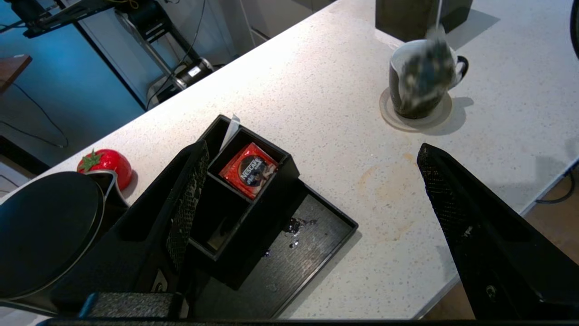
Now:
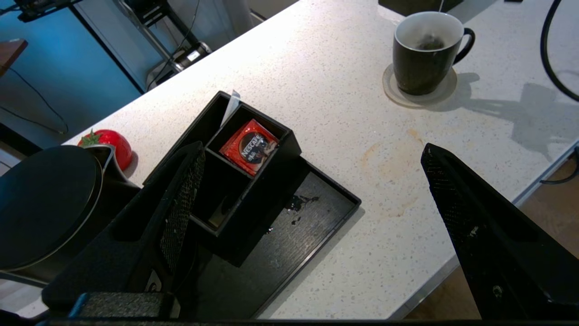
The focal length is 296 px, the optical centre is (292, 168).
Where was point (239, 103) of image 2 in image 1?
[238, 127]
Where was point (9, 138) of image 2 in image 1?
[9, 151]
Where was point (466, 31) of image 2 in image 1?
[459, 58]
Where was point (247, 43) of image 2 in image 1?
[247, 64]
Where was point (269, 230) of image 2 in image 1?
[267, 253]
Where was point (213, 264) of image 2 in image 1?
[210, 287]
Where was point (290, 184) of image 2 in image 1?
[288, 207]
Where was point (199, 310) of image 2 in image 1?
out of view
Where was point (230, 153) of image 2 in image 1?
[229, 176]
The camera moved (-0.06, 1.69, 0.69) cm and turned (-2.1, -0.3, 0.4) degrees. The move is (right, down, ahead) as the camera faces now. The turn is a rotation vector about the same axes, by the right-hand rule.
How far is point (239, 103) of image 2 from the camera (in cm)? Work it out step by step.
In image 1: (238, 127)
Lens distortion: small
Without the rotation = (238, 127) rotated by (2.1, 0.3, -0.4) degrees = (239, 116)
Disparity in y = 116 - 103 = 13 px
Pixels from centre = 116 - 168 = -52 px
Depth = (focal length * move down - pixels from centre * move ahead) / disparity = (296 * 1.69 - (-52) * 0.69) / 13 = (500.24 - (-35.88)) / 13 = 536.12 / 13 = 41.2 cm
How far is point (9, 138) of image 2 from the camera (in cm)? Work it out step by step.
In image 1: (9, 151)
Lens distortion: small
Without the rotation = (9, 151) rotated by (2.1, 0.3, -0.4) degrees = (11, 142)
Disparity in y = 142 - 138 = 4 px, too small to triangulate
Estimated depth ≈ 110.7 cm
